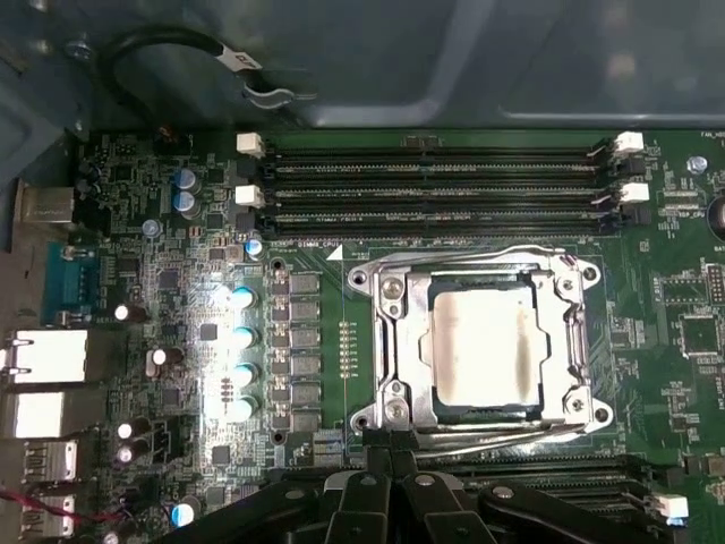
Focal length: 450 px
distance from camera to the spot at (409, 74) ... 160 millimeters
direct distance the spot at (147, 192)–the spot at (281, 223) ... 58 millimeters
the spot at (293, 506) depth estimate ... 102 millimeters
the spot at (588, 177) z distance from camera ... 187 millimeters
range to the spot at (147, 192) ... 183 millimeters
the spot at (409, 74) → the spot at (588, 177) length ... 88 millimeters
